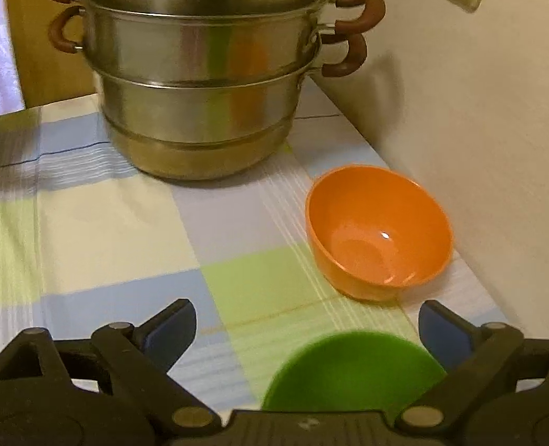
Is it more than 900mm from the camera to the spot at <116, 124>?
No

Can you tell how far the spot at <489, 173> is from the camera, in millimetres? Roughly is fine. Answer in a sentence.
It's about 394mm away.

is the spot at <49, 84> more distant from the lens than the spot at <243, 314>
Yes

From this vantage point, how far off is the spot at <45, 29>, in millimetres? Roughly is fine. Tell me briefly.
Looks like 447mm.

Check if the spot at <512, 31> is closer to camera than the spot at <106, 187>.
Yes

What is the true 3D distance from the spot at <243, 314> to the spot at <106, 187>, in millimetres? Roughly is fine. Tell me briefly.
Roughly 231mm in a straight line.

